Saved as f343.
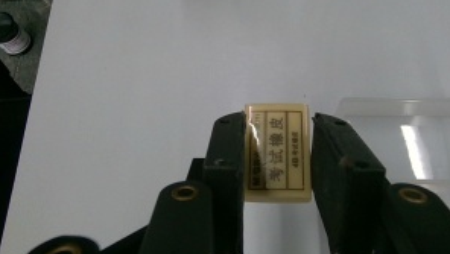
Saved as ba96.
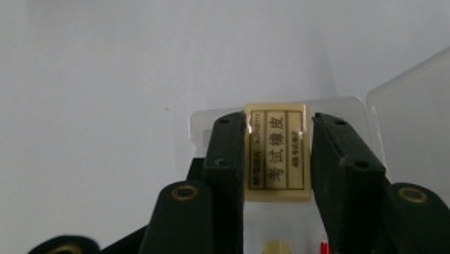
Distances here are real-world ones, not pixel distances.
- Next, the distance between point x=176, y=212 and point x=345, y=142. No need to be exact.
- 41 mm
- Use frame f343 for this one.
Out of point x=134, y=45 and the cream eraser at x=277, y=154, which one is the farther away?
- point x=134, y=45
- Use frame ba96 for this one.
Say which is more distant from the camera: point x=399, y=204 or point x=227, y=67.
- point x=227, y=67
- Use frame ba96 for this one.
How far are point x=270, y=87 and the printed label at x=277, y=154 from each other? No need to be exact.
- 74 mm
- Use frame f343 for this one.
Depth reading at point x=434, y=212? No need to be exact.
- 58 mm
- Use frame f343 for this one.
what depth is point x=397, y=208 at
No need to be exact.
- 59 mm
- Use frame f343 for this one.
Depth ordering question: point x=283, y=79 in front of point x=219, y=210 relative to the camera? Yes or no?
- no
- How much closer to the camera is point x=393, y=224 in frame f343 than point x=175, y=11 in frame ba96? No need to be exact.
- 117 mm
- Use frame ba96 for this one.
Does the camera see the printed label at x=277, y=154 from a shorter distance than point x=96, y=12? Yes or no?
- yes
